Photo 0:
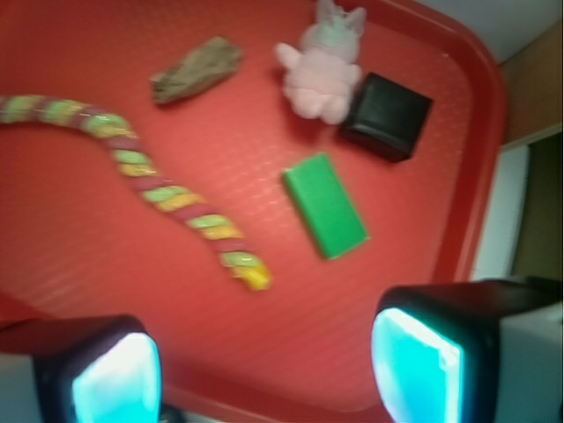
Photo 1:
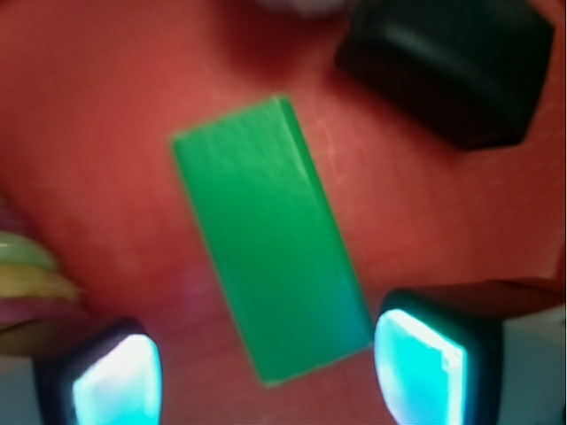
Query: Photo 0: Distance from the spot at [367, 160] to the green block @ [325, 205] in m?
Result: 0.052
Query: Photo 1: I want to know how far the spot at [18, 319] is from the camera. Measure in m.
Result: 0.062
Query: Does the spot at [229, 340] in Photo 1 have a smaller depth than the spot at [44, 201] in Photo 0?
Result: Yes.
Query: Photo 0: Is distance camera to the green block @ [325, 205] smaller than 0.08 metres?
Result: No.
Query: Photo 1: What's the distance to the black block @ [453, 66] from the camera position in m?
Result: 0.059
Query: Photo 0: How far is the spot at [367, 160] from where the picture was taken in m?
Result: 0.195
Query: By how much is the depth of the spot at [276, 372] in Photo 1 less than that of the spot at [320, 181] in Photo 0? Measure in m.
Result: 0.108
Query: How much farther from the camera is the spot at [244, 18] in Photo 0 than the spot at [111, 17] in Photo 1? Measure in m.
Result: 0.119
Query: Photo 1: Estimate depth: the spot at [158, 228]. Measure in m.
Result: 0.080
